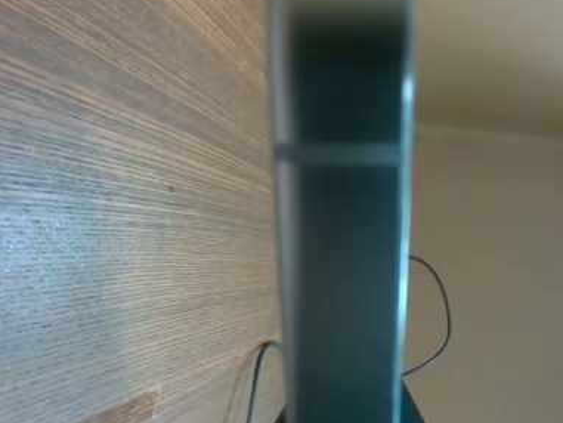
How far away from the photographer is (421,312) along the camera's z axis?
901 mm

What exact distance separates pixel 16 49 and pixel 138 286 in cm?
11.9

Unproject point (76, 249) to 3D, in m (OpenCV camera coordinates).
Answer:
(-0.082, 0.015, 0.207)

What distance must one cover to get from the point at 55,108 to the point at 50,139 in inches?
0.45

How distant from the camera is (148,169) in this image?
0.243 metres

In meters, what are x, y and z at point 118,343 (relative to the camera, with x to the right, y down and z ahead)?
(-0.076, 0.063, 0.240)

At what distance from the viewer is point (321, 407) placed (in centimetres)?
5.5

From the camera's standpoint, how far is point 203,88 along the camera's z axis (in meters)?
0.279

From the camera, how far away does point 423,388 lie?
88.7 centimetres

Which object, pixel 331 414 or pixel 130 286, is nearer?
pixel 331 414

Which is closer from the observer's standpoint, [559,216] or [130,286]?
[130,286]

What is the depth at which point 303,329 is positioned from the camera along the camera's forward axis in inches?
2.10

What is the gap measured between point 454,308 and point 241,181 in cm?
68.2

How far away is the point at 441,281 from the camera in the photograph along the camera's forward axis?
896 millimetres

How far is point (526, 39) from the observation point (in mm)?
554

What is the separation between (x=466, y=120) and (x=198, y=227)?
0.769m

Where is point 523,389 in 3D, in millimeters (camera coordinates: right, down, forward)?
(452, 334, 830)

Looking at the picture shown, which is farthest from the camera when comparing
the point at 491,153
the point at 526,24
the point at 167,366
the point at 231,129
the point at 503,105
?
the point at 491,153

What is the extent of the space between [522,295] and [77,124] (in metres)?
0.862

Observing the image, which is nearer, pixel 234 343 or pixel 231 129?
pixel 231 129

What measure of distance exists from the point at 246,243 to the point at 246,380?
12.1 cm

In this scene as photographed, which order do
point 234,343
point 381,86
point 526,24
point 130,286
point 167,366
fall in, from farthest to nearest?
point 526,24
point 234,343
point 167,366
point 130,286
point 381,86

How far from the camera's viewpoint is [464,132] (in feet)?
3.018
